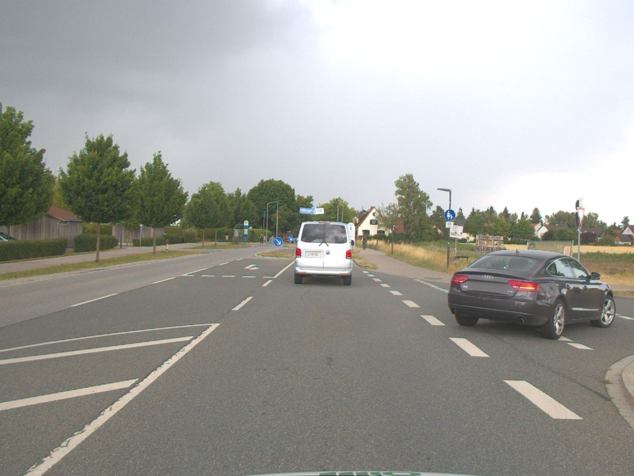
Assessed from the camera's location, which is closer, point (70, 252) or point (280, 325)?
point (280, 325)

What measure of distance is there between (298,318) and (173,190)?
39785 mm

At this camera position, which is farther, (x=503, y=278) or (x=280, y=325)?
(x=280, y=325)

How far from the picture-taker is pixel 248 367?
7.34 m

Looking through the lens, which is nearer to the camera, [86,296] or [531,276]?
[531,276]

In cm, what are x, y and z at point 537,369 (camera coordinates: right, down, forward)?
(266, 151, 763)

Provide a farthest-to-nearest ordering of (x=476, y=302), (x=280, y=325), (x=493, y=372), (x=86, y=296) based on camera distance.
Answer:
(x=86, y=296) > (x=280, y=325) > (x=476, y=302) > (x=493, y=372)

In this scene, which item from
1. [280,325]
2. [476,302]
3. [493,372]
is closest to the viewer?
[493,372]

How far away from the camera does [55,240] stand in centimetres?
4607

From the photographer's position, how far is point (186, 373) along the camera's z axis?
7.01 meters

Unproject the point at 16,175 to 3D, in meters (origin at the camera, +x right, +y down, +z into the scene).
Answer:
(-11.61, -2.31, 25.13)

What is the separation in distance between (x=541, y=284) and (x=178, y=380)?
6.01 meters

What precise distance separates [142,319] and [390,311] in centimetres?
500

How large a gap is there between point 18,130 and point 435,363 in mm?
23530

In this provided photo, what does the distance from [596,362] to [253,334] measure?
493 centimetres

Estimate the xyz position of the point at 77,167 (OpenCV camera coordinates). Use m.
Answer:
(-13.72, -3.88, 37.11)

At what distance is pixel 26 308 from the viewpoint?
42.6 feet

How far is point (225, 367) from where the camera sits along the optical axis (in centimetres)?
744

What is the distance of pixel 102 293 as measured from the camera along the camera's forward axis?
1627cm

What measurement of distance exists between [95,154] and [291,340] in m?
30.6

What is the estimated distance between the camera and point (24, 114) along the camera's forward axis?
86.8 ft

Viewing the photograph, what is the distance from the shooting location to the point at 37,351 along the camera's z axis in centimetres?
842

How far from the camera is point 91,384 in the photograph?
656 centimetres
